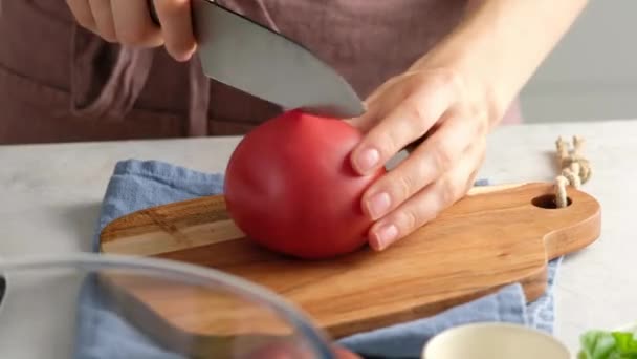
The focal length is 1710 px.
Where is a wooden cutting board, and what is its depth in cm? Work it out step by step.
Location: (369, 275)
Endpoints: (105, 250), (595, 237)
Size in the image = √((595 - 105)² + (250 - 237)²) = 490 px
Physical size ≈ 29.9 cm
Distance = focal length · physical size / size in the image = 1710 · 29.9 / 490 = 104.3 cm
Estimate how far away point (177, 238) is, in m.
1.08
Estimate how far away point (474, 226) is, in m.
1.08
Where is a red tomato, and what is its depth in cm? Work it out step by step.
Location: (300, 186)
Endpoints: (258, 127), (346, 253)
Size in the image = √((346 - 258)² + (253 - 127)²) = 154 px
Physical size ≈ 9.2 cm
Distance = focal length · physical size / size in the image = 1710 · 9.2 / 154 = 102.2 cm
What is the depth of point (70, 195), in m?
1.20
